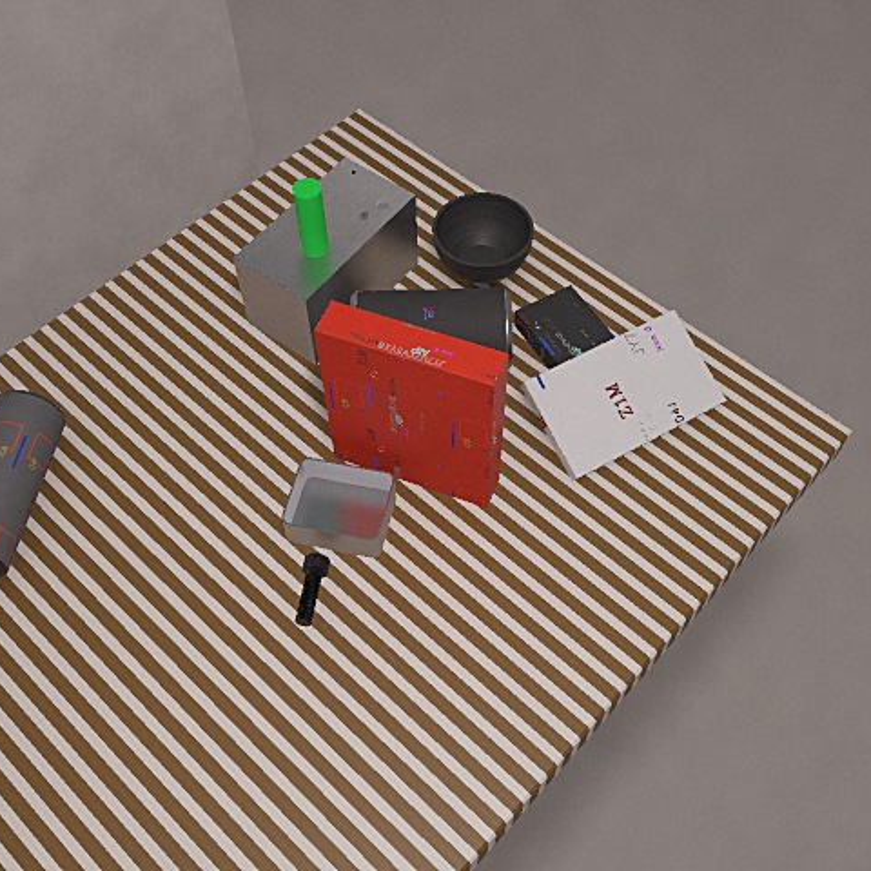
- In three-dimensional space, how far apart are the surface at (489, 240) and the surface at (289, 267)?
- 0.194 m.
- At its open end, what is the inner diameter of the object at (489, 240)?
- 0.077 m.
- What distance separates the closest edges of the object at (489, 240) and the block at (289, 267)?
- 0.013 m.
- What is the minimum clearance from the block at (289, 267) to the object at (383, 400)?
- 0.069 m.
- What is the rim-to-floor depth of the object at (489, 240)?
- 0.041 m.
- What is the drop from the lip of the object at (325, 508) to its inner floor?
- 0.025 m.
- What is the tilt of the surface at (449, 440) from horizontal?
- 90 deg.
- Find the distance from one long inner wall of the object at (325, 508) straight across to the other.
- 0.054 m.
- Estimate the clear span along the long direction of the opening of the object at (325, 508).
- 0.068 m.
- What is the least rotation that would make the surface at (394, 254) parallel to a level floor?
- 90 deg.
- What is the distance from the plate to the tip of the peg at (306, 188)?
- 0.061 m.
